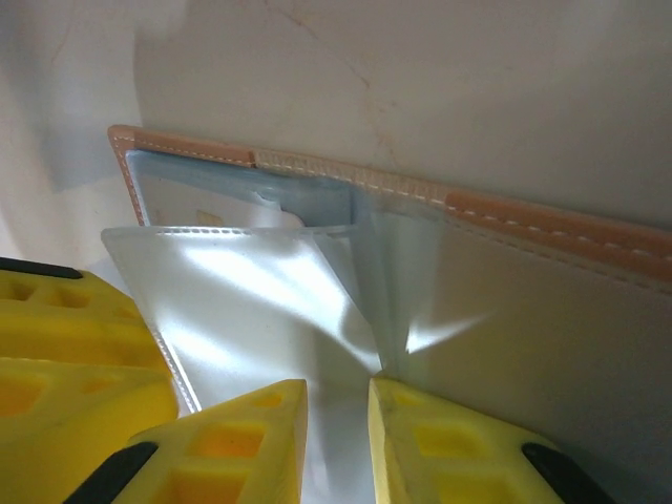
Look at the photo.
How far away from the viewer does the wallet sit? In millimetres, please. 89mm
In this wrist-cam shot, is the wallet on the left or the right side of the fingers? left
